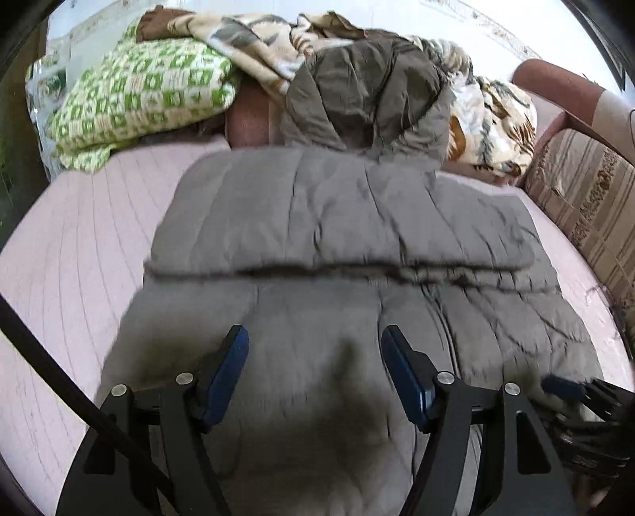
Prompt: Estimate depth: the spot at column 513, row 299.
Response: 200 mm

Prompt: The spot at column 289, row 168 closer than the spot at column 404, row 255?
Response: no

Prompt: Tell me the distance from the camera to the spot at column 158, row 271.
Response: 164 mm

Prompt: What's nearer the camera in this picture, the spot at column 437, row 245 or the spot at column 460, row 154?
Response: the spot at column 437, row 245

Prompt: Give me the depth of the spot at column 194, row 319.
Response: 147 mm

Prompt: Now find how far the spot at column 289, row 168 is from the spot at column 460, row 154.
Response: 436 mm

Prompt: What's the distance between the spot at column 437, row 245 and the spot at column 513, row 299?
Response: 128 mm

